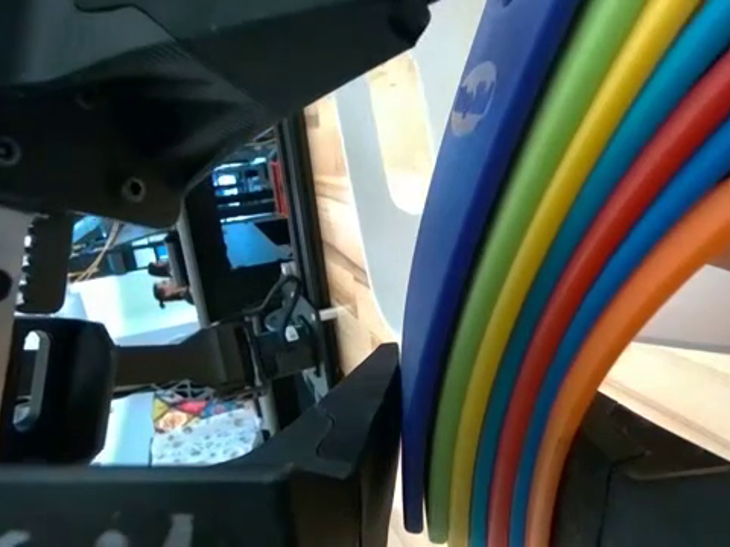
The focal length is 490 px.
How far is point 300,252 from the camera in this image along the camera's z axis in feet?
1.944

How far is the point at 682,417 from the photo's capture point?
15.4 centimetres

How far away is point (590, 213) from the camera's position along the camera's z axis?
0.062 m

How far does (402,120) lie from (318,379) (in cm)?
39.7

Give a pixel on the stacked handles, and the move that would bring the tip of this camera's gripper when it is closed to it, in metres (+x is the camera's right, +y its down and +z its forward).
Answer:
(536, 228), offset (0.004, -0.025, -0.043)

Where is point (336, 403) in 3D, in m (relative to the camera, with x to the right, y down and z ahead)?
(-0.004, 0.020, 0.075)

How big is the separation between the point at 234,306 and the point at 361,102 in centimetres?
58.0

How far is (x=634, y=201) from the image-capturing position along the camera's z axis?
5.8cm

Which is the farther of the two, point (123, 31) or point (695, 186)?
point (123, 31)

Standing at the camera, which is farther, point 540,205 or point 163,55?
point 163,55

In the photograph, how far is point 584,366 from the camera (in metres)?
0.068

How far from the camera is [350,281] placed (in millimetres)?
493

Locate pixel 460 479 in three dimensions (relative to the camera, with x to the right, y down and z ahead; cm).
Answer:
(1.7, 3.6, 8.3)

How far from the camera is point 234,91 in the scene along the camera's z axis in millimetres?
89

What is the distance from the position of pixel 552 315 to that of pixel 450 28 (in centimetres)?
21.3

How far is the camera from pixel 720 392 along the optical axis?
139 millimetres

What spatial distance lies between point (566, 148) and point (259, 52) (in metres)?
0.055

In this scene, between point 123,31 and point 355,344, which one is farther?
point 355,344
